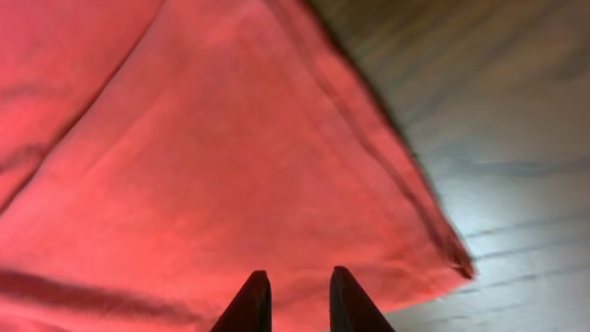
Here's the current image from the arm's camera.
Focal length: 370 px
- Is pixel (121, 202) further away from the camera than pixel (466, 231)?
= Yes
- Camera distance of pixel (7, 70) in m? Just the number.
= 0.201
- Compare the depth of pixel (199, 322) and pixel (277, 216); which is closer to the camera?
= pixel (277, 216)
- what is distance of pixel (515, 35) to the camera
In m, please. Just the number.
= 0.135
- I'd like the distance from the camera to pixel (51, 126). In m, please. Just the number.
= 0.210
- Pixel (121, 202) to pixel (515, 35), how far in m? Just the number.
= 0.215
